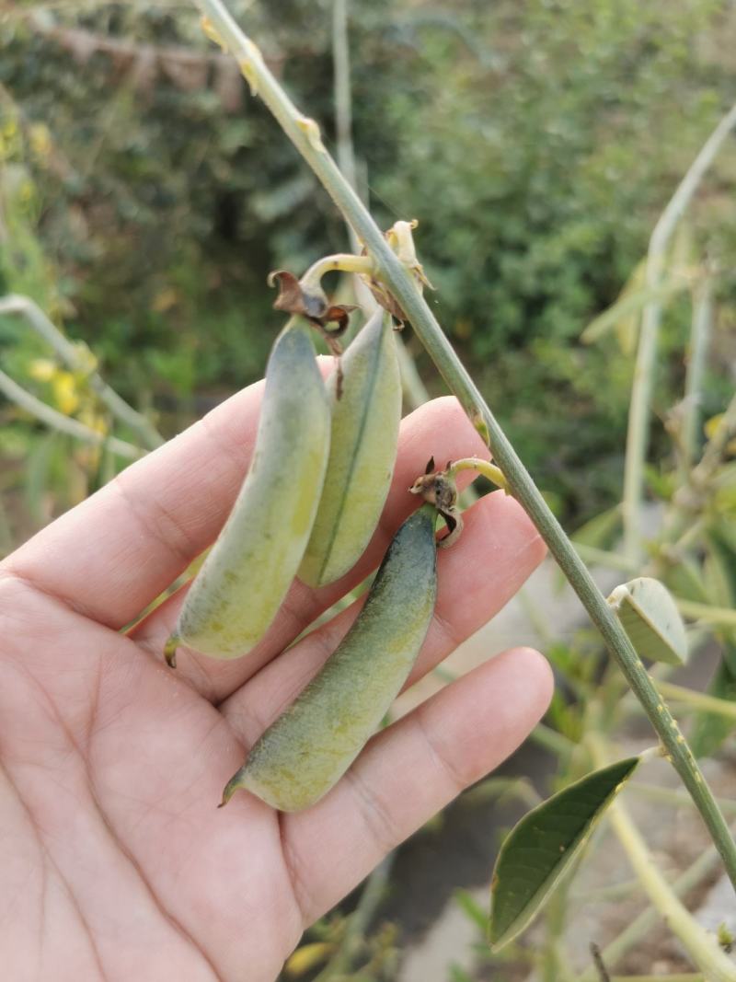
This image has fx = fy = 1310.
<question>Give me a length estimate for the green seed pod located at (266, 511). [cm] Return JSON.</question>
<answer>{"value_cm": 5.6}</answer>
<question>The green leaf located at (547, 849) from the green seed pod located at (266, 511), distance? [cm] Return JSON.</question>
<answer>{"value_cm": 7.9}</answer>
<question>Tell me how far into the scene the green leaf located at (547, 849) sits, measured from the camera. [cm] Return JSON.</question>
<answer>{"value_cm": 23.1}</answer>
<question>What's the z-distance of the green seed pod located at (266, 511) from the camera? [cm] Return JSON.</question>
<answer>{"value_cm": 21.1}</answer>
